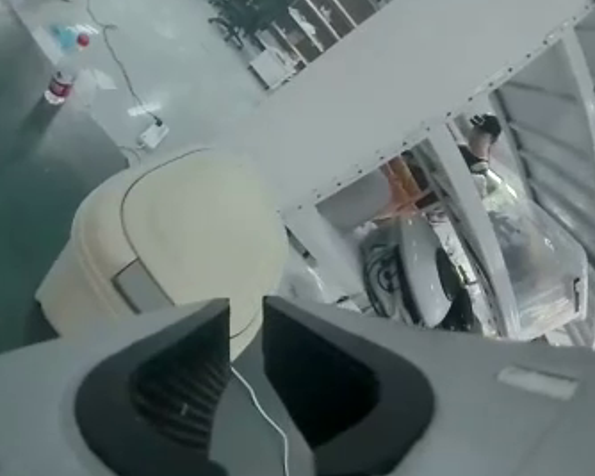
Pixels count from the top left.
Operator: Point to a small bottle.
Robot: [57, 91]
